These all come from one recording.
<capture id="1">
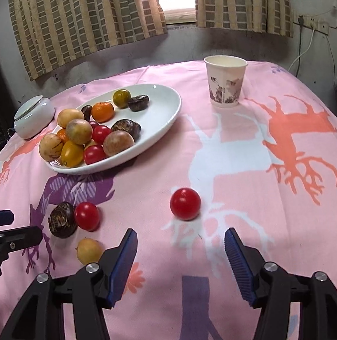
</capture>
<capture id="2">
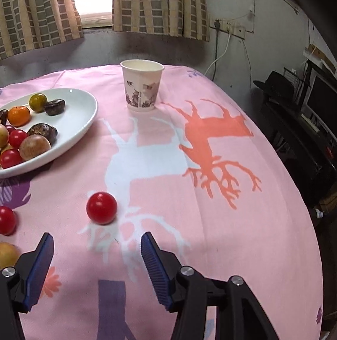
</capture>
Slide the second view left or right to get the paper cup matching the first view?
right

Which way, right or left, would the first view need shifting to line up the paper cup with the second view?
left

